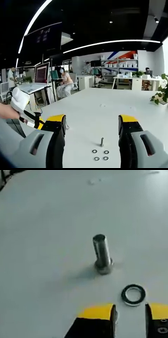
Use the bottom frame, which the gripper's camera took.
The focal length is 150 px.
Operator: Figure out the depth difference between the white worktop @ x=48, y=207 and the closer threaded stud @ x=101, y=254
[cm]
Robot: 20.5
Operator: Not the pixel distance, the real one: how far is the threaded stud @ x=101, y=254 from the white worktop @ x=48, y=207? [cm]
Robot: 27.9
Operator: depth of the spot at x=74, y=218
[cm]
Robot: 35.1
Operator: 49 cm: is the spot at x=33, y=250 farther than that from the camera? Answer yes or no.
Robot: no
Operator: Please tell me the depth of the spot at x=74, y=205 as seen from the camera. [cm]
Robot: 39.4
Operator: At what distance from the camera does the spot at x=70, y=320 appear? [cm]
Robot: 19.8
Operator: Report the depth value at the spot at x=105, y=188. [cm]
Robot: 43.3
